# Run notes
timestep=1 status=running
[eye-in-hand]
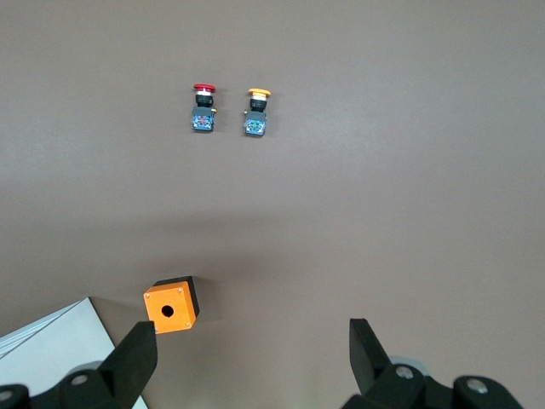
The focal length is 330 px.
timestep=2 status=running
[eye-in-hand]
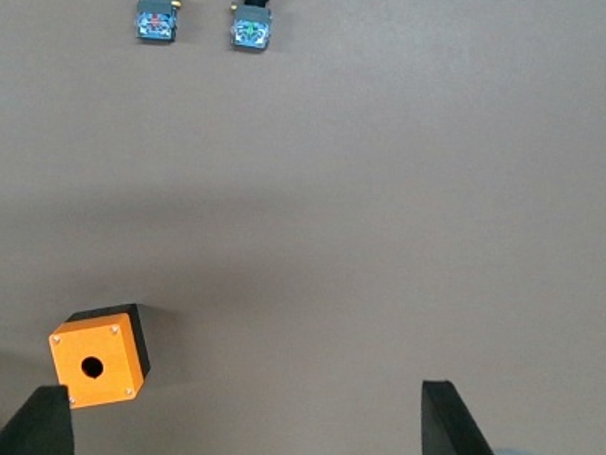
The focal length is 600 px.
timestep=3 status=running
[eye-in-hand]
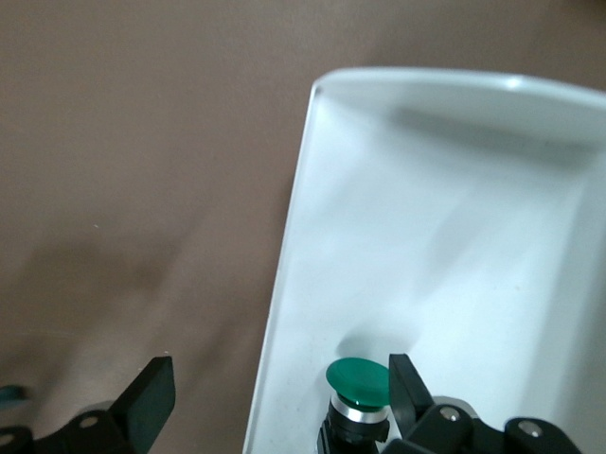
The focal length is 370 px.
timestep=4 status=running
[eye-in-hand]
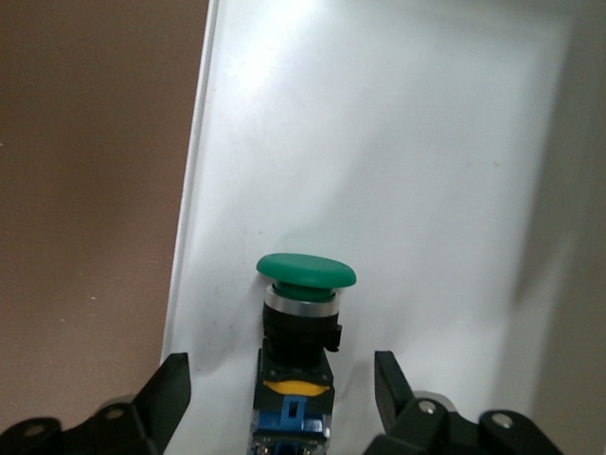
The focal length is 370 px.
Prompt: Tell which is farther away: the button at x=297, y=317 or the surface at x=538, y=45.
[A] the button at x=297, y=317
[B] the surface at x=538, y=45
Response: [B] the surface at x=538, y=45

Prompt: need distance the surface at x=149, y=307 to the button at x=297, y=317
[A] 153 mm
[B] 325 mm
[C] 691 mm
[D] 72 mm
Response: [A] 153 mm

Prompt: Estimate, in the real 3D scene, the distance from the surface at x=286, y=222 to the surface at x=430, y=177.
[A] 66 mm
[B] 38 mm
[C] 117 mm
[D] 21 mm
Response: [A] 66 mm

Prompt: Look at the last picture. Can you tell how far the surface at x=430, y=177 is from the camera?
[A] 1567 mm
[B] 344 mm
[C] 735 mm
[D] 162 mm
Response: [D] 162 mm

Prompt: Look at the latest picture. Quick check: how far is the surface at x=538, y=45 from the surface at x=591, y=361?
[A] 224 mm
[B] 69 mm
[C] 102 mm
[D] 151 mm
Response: [D] 151 mm

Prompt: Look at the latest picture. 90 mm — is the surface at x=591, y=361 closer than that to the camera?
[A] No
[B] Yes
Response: [A] No

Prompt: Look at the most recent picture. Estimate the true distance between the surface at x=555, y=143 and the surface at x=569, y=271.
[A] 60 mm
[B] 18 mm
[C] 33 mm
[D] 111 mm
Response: [A] 60 mm

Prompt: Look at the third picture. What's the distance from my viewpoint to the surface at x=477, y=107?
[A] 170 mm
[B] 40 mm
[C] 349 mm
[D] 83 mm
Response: [A] 170 mm

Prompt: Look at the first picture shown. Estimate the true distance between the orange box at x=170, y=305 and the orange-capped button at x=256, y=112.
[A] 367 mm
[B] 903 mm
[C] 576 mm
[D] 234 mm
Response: [A] 367 mm

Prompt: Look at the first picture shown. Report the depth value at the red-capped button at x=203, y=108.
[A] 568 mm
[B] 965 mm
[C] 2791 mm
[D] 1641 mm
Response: [A] 568 mm

